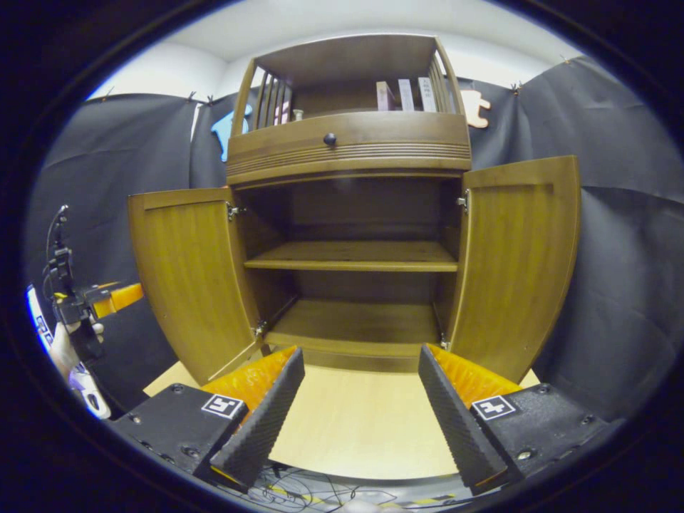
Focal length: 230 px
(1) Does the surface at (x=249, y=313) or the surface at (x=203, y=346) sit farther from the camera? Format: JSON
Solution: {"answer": "surface at (x=249, y=313)"}
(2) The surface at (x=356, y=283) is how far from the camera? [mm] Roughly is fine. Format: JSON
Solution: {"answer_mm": 874}
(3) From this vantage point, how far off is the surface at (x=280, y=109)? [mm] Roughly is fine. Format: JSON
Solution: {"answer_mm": 692}
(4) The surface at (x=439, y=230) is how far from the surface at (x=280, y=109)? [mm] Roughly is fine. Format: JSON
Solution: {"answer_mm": 813}
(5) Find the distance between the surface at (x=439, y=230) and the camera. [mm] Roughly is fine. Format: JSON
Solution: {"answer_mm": 730}
